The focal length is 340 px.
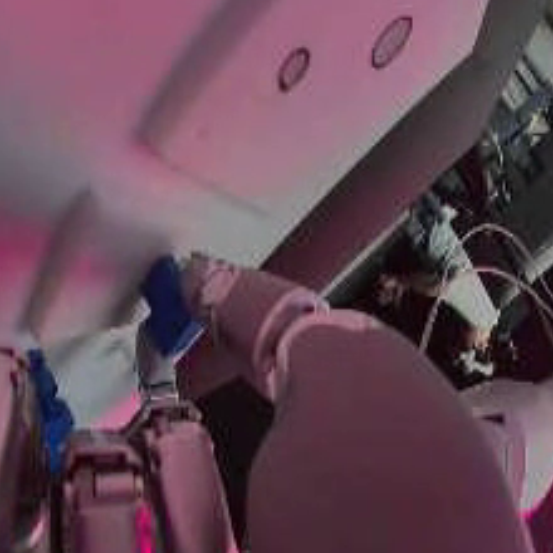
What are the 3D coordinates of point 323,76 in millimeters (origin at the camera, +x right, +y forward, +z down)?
(17, 116, -57)

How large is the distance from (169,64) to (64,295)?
64 mm

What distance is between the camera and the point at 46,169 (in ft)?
0.227

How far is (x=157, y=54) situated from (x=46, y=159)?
0.032 metres

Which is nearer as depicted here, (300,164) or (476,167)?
(300,164)

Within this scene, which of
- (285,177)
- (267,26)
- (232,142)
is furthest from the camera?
(285,177)

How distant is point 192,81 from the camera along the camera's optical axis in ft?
0.273

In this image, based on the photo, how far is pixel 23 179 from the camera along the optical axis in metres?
0.065

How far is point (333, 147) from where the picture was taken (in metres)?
0.171

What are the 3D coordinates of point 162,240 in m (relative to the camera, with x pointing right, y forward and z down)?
(-0.042, 0.124, -0.012)

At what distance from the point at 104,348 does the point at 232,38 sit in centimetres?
13.2

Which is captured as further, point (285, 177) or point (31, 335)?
point (285, 177)

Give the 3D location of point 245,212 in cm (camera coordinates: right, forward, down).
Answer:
(-1.4, 16.2, -2.4)

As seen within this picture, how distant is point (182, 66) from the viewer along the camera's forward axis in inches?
3.19

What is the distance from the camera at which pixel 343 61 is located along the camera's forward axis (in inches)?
4.61

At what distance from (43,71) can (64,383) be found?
134 millimetres

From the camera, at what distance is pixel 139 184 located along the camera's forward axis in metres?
0.097

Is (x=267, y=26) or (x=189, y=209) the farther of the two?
(x=189, y=209)

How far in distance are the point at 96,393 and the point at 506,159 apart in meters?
1.566

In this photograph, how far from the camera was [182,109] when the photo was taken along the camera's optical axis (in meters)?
0.086

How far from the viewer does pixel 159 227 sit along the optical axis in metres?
0.117

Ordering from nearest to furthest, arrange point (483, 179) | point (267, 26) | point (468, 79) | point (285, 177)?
1. point (267, 26)
2. point (285, 177)
3. point (468, 79)
4. point (483, 179)

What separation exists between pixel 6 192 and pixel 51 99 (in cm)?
2.1
